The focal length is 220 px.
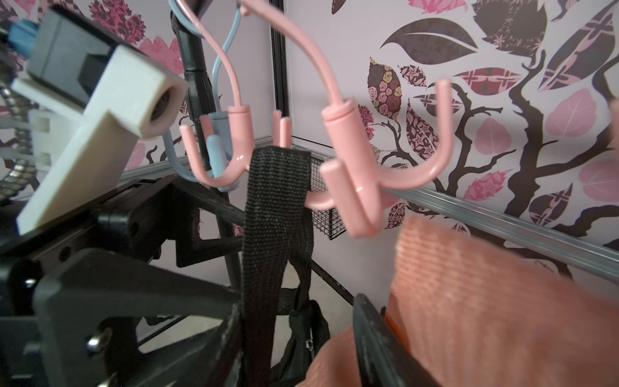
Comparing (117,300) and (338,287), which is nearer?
(117,300)

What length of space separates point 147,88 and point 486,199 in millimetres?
505

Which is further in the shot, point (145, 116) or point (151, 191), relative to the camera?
point (151, 191)

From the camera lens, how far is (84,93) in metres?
0.089

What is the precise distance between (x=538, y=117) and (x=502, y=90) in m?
0.059

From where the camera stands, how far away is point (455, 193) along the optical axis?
42.9 centimetres

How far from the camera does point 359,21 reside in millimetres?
470

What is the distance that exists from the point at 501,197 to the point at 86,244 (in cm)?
52.4

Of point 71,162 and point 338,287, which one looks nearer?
point 71,162

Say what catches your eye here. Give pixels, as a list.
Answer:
- pink hook (234, 168)

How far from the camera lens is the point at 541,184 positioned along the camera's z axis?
0.334 metres

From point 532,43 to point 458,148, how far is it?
6.28 inches

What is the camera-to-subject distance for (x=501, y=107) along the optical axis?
0.340 meters

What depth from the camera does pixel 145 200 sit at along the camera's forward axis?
0.414 feet

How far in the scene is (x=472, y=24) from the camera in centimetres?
33.7

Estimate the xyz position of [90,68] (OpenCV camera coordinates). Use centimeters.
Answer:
(-8.6, -4.5, 8.8)

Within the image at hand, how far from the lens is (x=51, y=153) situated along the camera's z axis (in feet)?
0.305

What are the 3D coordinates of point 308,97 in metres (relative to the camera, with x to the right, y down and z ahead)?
(0.019, -0.244, 0.645)
